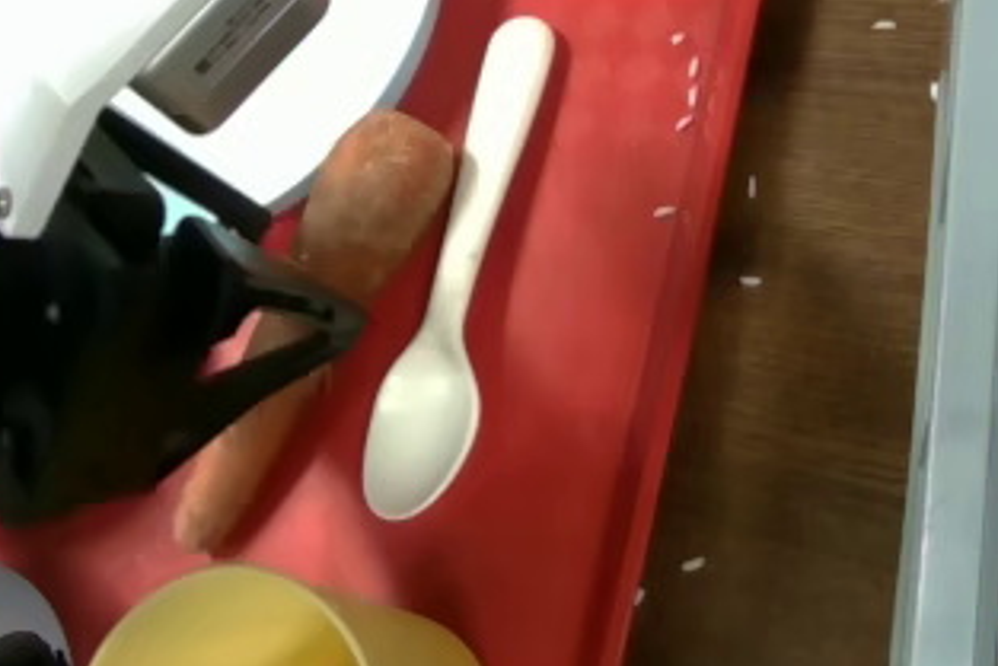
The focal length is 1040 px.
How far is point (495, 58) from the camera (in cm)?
32.2
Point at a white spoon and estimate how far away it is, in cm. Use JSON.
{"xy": [425, 406], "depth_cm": 29.6}
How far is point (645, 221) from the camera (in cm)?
29.9
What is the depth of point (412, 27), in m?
0.329
